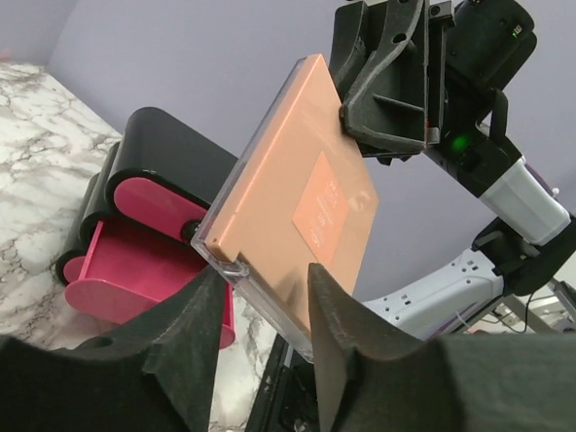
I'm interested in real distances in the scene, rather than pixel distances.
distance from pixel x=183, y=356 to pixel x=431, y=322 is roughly 0.506 meters
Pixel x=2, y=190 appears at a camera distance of 0.479 meters.
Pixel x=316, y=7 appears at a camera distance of 0.714 meters.
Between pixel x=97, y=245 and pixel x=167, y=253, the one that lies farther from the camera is pixel x=167, y=253.
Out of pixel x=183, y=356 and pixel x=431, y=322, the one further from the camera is pixel x=431, y=322.
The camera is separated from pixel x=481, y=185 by 0.370 meters.
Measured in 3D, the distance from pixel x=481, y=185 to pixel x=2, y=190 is 0.563 meters.
